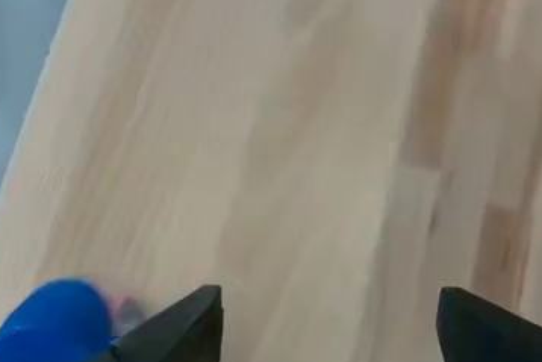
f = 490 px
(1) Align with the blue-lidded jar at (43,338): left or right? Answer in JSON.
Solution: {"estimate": "left"}
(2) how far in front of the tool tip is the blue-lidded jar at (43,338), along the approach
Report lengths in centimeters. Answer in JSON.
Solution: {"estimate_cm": 3.3}
